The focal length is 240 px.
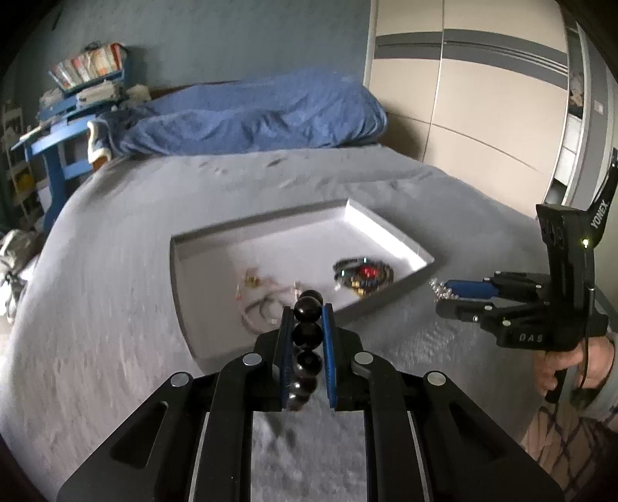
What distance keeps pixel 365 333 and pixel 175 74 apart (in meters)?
1.872

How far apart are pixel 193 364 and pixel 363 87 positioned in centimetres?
133.0

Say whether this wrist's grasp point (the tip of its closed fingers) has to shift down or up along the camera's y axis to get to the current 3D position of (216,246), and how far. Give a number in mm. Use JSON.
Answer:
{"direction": "up", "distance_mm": 47}

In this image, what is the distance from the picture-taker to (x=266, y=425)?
145 mm

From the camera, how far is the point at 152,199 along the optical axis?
1.473 feet

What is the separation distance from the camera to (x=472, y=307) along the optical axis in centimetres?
16.2

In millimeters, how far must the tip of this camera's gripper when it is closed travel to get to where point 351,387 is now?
67

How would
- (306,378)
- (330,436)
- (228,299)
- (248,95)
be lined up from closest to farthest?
(306,378) < (330,436) < (228,299) < (248,95)

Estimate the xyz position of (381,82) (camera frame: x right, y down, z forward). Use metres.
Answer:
(0.605, -1.450, 1.552)

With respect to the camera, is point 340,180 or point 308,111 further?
point 308,111

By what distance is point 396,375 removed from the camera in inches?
2.53

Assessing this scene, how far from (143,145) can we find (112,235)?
643 millimetres

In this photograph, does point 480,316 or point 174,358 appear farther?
point 174,358

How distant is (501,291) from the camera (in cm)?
18.2

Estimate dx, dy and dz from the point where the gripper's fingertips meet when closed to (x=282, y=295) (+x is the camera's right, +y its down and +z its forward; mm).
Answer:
(-30, 9, 128)

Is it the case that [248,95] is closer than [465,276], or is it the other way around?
[465,276]

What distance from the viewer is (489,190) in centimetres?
103.1

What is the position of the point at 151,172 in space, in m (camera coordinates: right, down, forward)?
(-0.502, -0.262, 0.605)

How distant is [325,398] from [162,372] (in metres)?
0.147

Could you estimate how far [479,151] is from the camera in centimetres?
101.5

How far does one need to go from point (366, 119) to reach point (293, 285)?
38.18 inches

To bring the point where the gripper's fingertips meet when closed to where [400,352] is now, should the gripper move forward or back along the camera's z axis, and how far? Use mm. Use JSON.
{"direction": "forward", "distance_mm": 75}

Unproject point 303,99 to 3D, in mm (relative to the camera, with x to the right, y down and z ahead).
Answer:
(-31, -739, 960)

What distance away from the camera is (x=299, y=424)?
0.487 ft

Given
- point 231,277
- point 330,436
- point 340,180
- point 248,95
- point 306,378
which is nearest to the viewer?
point 306,378

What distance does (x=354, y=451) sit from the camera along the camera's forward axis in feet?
0.427

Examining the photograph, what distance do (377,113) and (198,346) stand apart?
1171 mm
